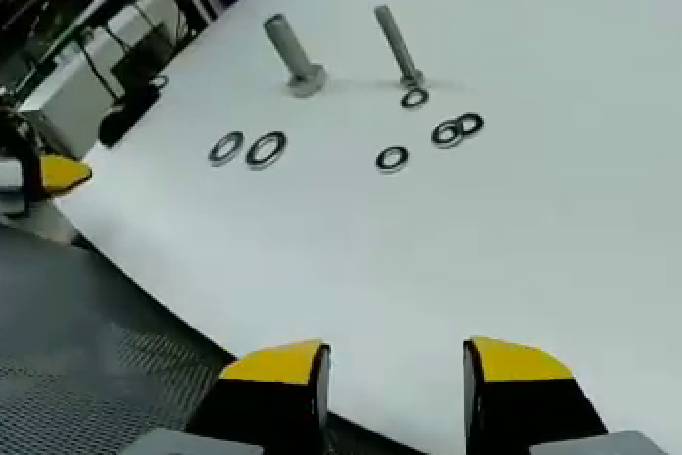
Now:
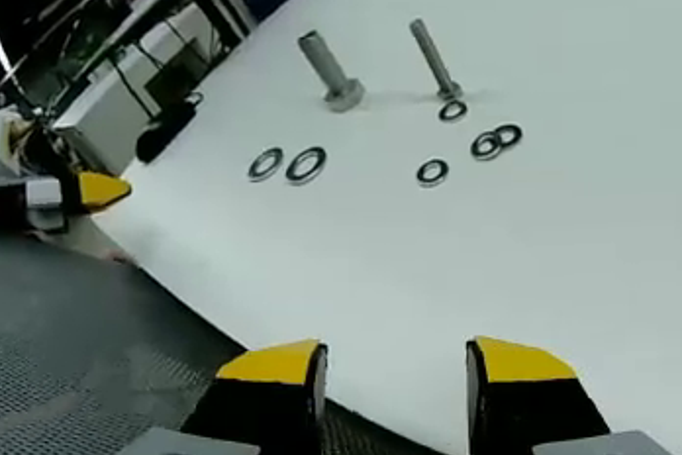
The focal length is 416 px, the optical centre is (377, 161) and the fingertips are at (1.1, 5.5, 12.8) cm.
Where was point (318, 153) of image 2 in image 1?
[278, 138]
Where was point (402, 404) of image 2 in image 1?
[387, 403]
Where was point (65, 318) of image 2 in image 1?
[27, 304]
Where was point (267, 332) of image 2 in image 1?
[227, 320]
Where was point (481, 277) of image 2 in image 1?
[443, 268]
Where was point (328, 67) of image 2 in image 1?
[292, 52]
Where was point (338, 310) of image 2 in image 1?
[298, 299]
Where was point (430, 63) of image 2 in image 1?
[394, 50]
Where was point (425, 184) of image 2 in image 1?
[384, 171]
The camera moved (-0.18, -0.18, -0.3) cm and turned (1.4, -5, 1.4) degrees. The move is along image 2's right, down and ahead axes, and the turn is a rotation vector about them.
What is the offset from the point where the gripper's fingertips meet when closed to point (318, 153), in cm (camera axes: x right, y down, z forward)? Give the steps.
In image 1: (278, 138)
Lens distortion: small
With the camera's turn undone = (278, 138) rotated by (-1.4, 5, -1.4) degrees = (315, 150)
Shift in x = 315 − 318 = -3 px, too small to triangulate
Estimated depth ≈ 30.9 cm
Right of the camera = (x − centre x) × depth ÷ focal length = (318 − 377) × 30.9 ÷ 416 = -4.4 cm
Down from the camera = (y − centre y) × depth ÷ focal length = (153 − 161) × 30.9 ÷ 416 = -0.6 cm
From the fingertips = (right, down, depth) − fingertips = (-4.4, -0.6, 30.9) − (1.1, 5.5, 12.8) = (-5.5, -6.1, 18.1) cm
Would the fingertips close on that exact spot? no
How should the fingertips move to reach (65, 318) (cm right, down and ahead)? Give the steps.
In image 1: (27, 304)
Lens distortion: too large to triangulate
Estimated depth ≈ 20.6 cm
Right of the camera ≈ -21.1 cm
Down from the camera ≈ 10.6 cm
From the fingertips = (right, down, depth) − fingertips = (-21.1, 10.6, 20.6) − (1.1, 5.5, 12.8) = (-22.2, 5.1, 7.8) cm
Would the fingertips close on that exact spot? no
